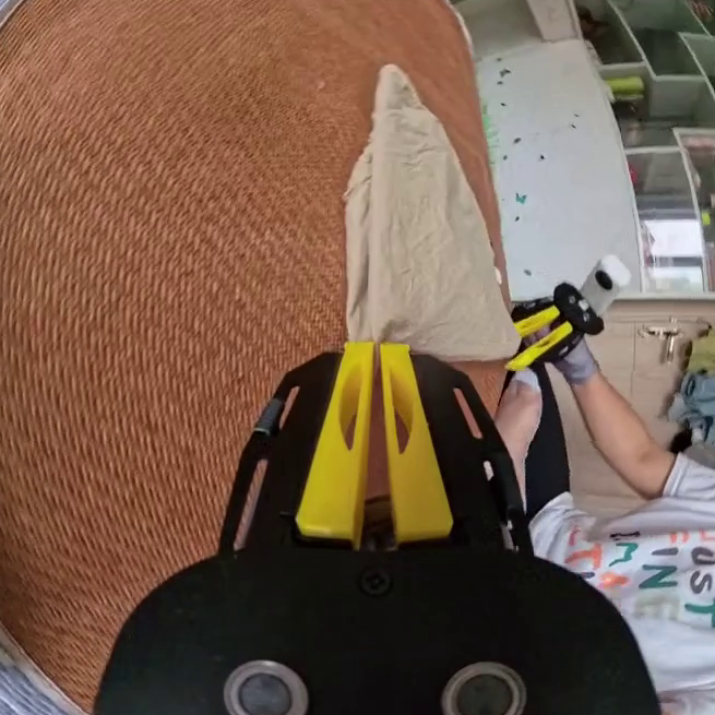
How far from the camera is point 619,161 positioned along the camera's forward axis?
5.475 feet

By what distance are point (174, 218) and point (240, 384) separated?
162 mm

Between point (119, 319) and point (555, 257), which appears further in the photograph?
point (555, 257)

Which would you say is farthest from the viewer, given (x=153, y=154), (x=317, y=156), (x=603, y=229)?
(x=603, y=229)

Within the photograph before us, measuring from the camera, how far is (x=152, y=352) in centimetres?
22.0

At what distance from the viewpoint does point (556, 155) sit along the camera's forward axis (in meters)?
2.02

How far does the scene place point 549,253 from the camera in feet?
7.39

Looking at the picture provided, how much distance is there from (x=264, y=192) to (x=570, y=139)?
122.42 inches

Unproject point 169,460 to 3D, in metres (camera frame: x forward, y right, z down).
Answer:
(0.229, -0.161, 0.088)

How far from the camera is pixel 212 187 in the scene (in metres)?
0.24

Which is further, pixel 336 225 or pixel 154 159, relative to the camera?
pixel 336 225

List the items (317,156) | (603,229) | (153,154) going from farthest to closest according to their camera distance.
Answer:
(603,229), (317,156), (153,154)

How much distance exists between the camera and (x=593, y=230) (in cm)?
196.2

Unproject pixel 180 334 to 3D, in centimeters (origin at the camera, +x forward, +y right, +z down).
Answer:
(23.8, -15.1, -1.8)

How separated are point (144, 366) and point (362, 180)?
34.4cm

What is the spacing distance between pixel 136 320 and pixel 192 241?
8.3 cm

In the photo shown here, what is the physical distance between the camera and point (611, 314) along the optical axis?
2.06m

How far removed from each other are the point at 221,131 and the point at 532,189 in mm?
2942

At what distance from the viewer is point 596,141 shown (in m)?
1.75

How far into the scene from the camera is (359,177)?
0.38 metres

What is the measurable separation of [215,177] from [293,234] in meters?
0.10

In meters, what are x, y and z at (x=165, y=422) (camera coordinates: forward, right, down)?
(0.228, -0.161, 0.055)

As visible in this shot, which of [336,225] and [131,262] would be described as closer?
[131,262]
